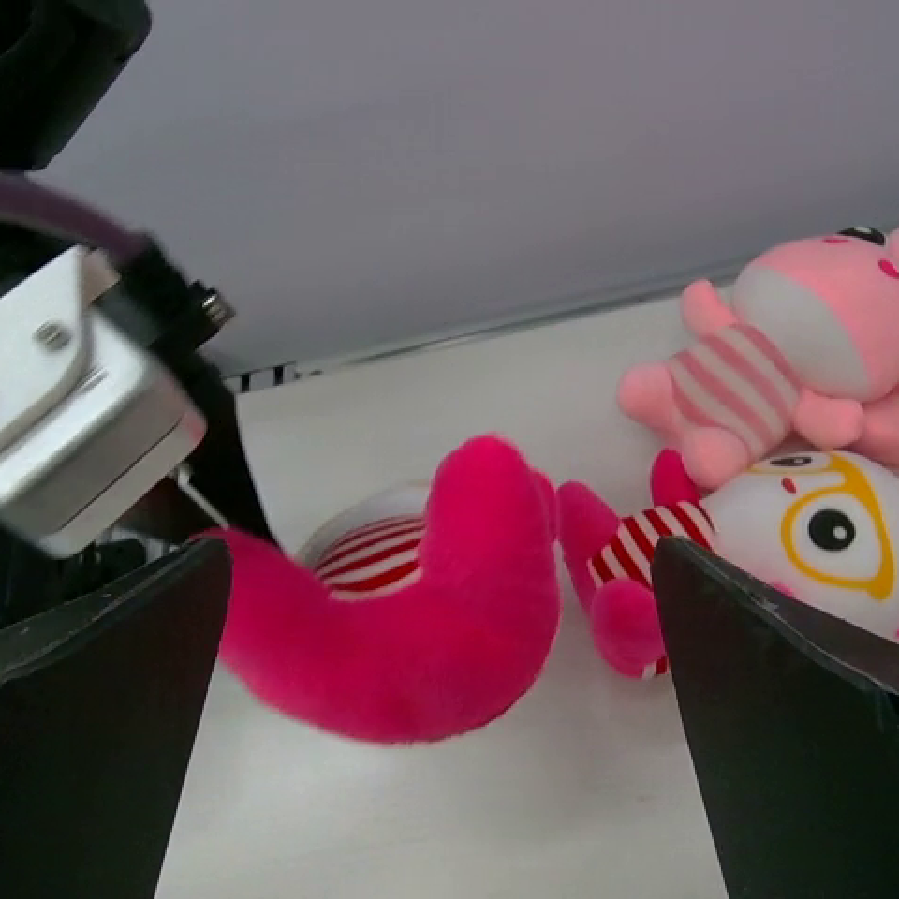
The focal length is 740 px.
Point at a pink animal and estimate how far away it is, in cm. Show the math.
Pixel: (823, 326)
Edges: (681, 454), (885, 250)
Apparent span = √((885 − 681)² + (454 − 250)²) = 288 px
True span ≈ 16.8 cm
Depth = focal length × true span / apparent span = 740 × 16.8 / 288 = 43.2 cm
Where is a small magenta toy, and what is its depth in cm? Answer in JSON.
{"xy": [823, 525], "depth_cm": 34.4}
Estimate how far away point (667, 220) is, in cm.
61.5
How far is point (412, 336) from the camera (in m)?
0.648
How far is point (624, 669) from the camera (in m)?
0.369
